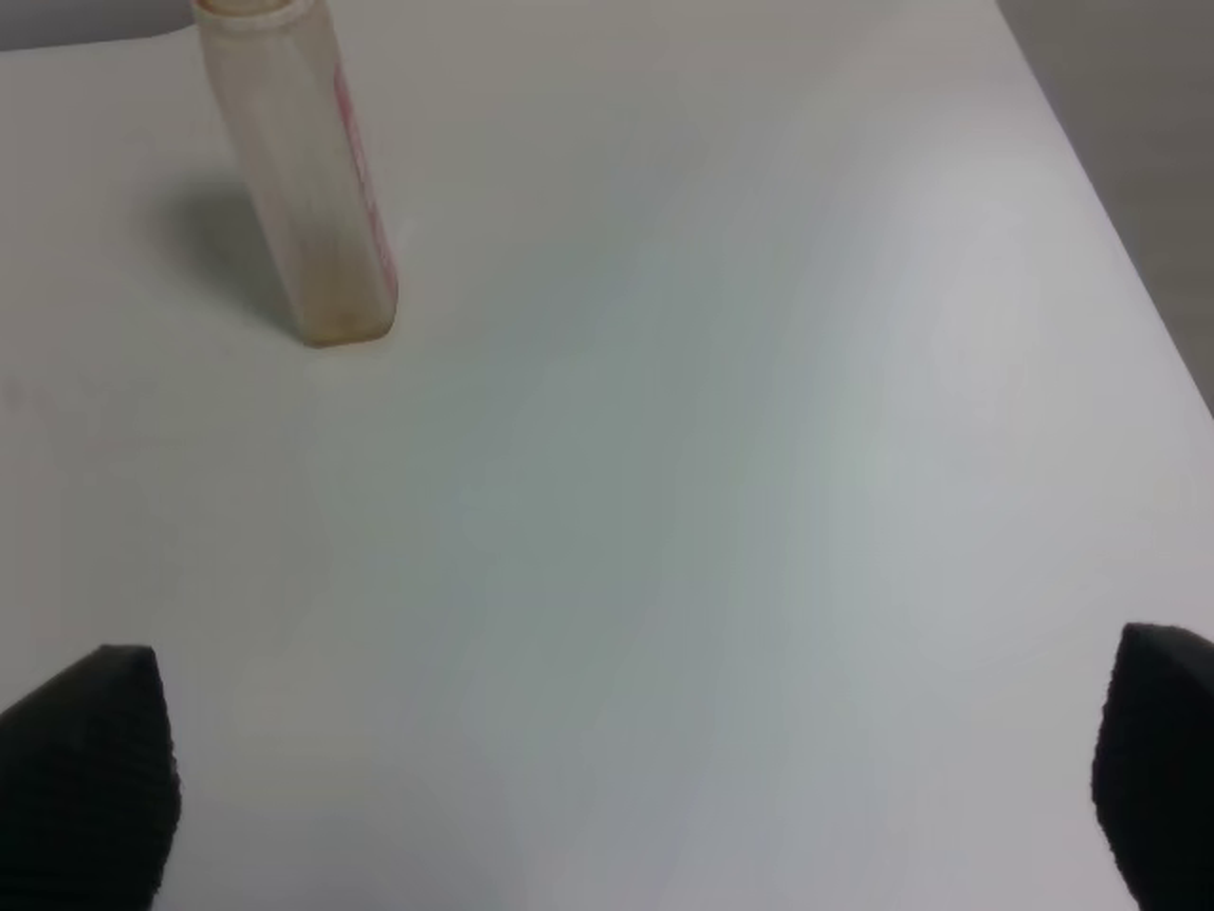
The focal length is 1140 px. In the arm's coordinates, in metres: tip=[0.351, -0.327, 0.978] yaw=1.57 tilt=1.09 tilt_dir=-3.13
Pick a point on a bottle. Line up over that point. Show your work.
Bottle: at (304, 171)
Where the gripper would land: below the image
Gap right in the image ≈ -0.109 m
Gap up in the image ≈ 0.276 m
Image right, in the arm's axes = (cos(yaw), sin(yaw)) = (cos(1.57), sin(1.57)) = (0.001, 1.000)
Image up, in the arm's axes = (-sin(yaw), cos(yaw)) = (-1.000, 0.001)
Move = gap right * image right + gap up * image up = -0.109 * (0.001, 1.000) + 0.276 * (-1.000, 0.001) = (-0.276, -0.109) m
Target = tip + move = (0.351, -0.327) + (-0.276, -0.109) = (0.075, -0.436) m
Length of the move = sqrt((-0.276)^2 + (-0.109)^2) = 0.297 m
Lined up already (within 0.02 m)? 0.297 >= 0.02, so no
